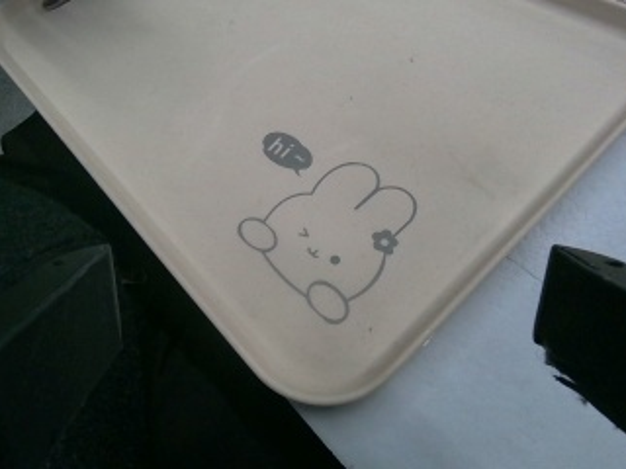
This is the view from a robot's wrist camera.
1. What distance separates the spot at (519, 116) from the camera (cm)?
22.0 cm.
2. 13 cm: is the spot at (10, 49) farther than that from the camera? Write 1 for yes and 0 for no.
1
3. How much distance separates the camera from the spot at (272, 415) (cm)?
17.4 cm.
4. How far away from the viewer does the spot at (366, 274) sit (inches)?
7.4 in.
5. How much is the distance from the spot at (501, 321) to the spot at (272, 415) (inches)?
3.9 in.
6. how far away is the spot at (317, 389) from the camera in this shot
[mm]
166 mm.
